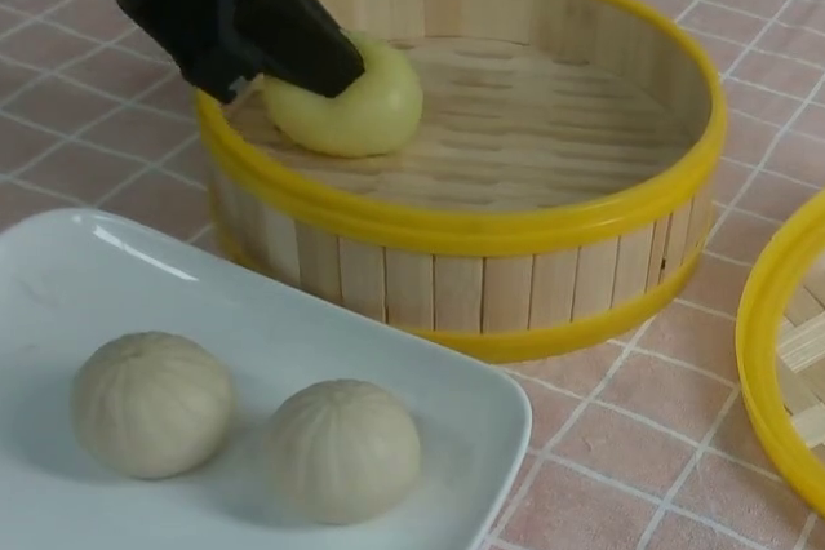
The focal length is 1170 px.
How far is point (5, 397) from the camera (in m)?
0.427
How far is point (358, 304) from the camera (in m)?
0.454
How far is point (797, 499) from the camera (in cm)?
42.6
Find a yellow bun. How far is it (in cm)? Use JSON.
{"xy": [360, 123], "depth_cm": 49.0}
